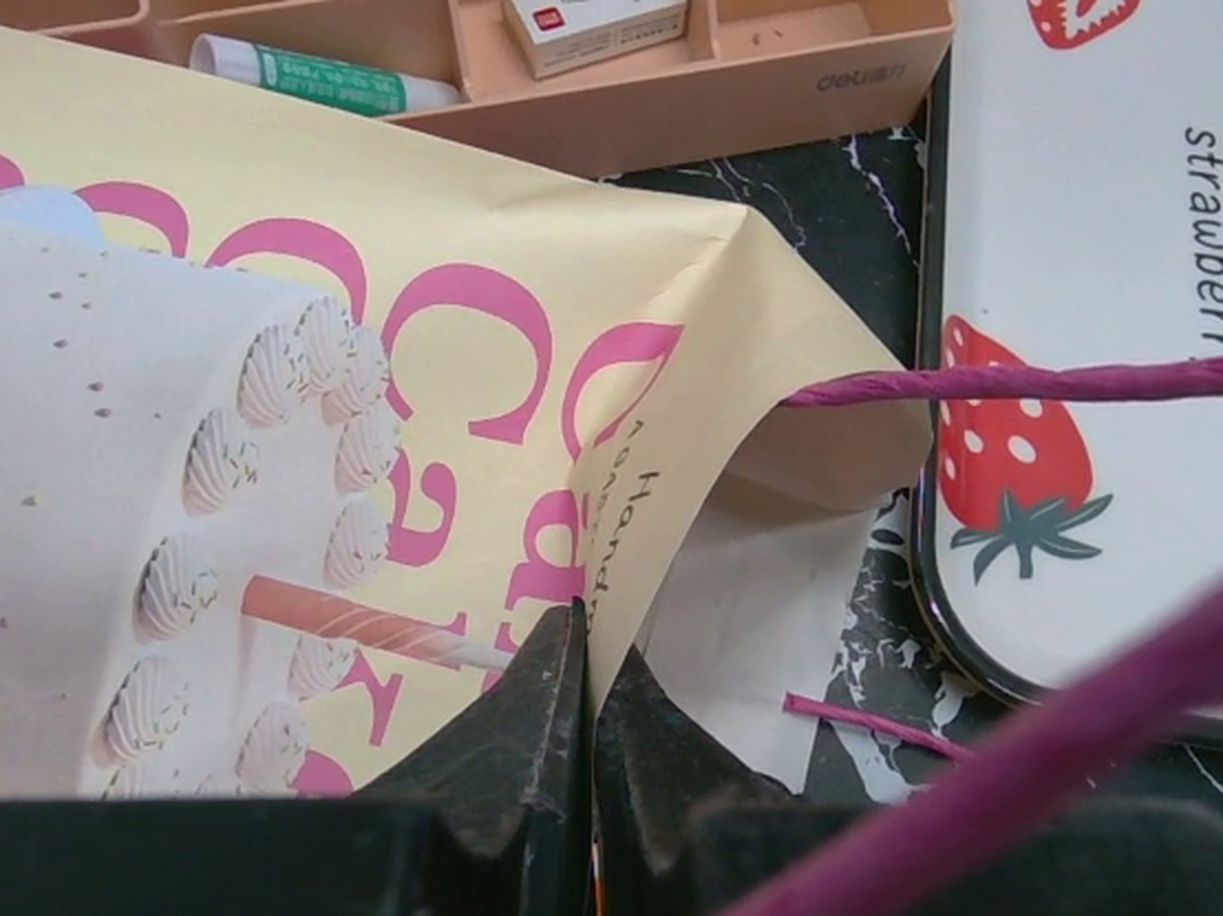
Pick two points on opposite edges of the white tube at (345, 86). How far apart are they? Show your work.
Physical span ≈ 7.2 cm
Edges: (190, 55), (441, 106)
Span in the image = √((441 − 190)² + (106 − 55)²) = 256 px
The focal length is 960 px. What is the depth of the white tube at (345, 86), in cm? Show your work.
Distance from the camera = focal length × physical span ÷ span in the image = 960 × 7.2 ÷ 256 = 27.0 cm
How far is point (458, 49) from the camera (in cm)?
28.8
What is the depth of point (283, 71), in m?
0.266
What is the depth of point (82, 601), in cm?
12.9
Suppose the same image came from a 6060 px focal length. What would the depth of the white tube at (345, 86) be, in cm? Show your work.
Distance from the camera = focal length × physical span ÷ span in the image = 6060 × 7.2 ÷ 256 = 170.4 cm
